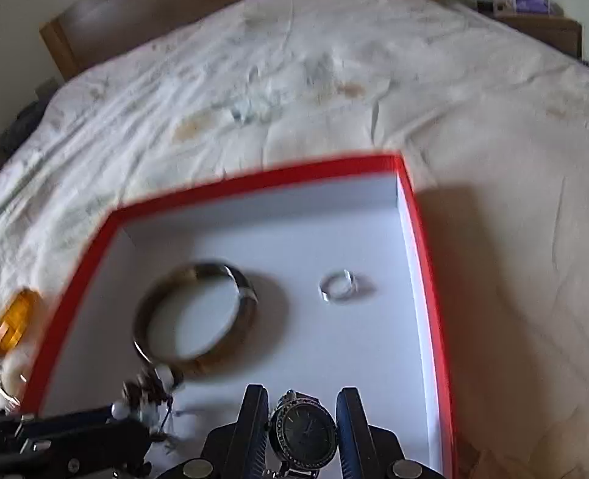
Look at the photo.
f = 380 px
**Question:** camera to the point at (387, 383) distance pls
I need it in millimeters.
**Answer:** 150mm from the camera.

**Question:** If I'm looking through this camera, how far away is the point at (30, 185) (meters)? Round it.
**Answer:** Estimated at 0.62m.

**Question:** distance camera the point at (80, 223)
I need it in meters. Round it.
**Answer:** The camera is 0.36m from the point at (80, 223).

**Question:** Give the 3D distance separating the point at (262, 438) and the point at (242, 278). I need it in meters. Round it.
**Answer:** Best guess: 0.12m.

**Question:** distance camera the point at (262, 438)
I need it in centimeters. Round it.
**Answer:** It's roughly 9cm from the lens.

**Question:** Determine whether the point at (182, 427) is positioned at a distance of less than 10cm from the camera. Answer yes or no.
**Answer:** No

